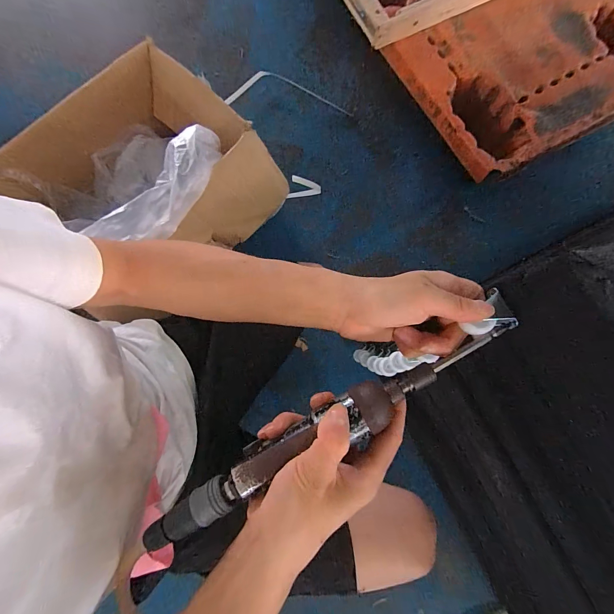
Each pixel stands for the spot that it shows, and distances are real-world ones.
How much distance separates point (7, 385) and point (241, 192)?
0.506 meters

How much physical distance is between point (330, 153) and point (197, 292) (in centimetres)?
71.2

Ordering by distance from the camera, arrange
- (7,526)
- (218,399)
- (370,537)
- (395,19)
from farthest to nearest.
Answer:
(395,19), (218,399), (370,537), (7,526)

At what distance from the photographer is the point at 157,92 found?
66.4 cm

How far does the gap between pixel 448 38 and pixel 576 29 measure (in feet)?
0.966

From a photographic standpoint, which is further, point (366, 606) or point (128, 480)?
point (366, 606)

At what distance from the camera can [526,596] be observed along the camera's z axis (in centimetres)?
58.7

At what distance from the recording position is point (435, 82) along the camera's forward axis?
72.8 centimetres

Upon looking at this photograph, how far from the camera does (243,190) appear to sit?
624 mm

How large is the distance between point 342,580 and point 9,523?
1.209 feet

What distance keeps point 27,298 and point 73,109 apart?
64.4cm

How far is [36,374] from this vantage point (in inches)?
8.99

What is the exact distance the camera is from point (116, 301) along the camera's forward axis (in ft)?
1.044

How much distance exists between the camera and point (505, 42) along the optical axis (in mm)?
732

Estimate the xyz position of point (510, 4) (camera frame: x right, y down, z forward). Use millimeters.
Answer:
(488, -725, 755)

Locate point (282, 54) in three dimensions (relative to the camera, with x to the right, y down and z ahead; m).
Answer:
(-0.072, -0.748, 0.931)

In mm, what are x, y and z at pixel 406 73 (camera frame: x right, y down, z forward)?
(237, -555, 748)

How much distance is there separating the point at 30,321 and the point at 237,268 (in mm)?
158

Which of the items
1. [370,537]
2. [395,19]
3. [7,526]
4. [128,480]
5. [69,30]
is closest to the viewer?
[7,526]

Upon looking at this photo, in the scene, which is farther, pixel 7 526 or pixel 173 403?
pixel 173 403

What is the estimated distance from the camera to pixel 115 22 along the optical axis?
104.1 centimetres

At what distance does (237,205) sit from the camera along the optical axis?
2.034ft

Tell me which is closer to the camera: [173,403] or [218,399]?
[173,403]
